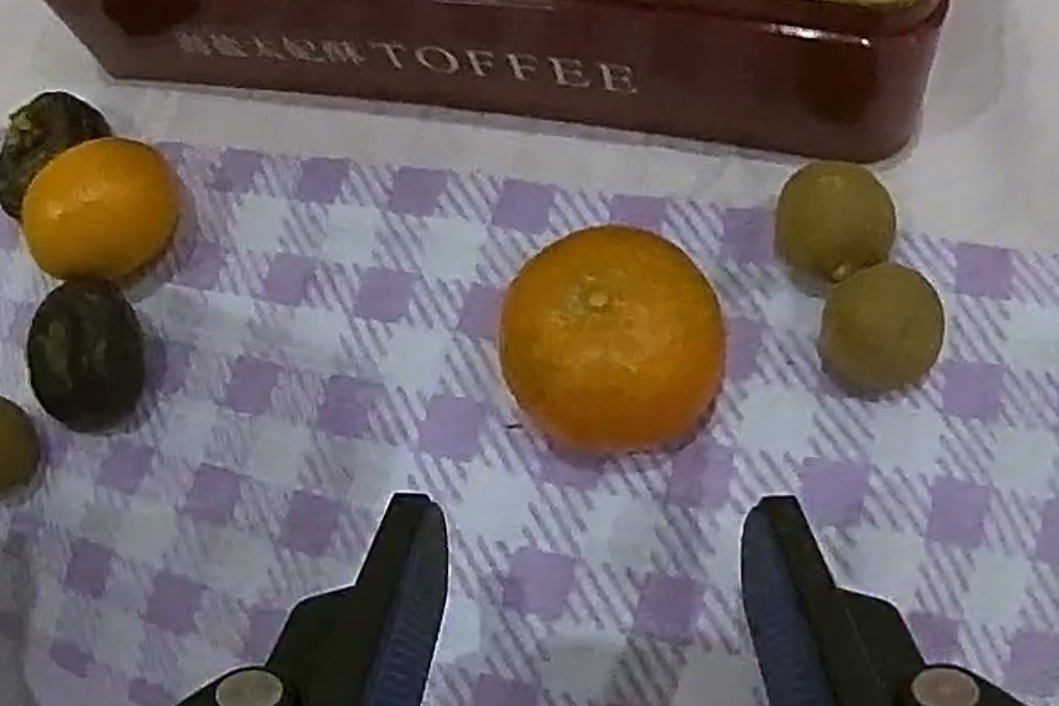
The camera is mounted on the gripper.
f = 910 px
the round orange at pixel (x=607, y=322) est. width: 4.1 cm
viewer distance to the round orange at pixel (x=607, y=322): 15.6 cm
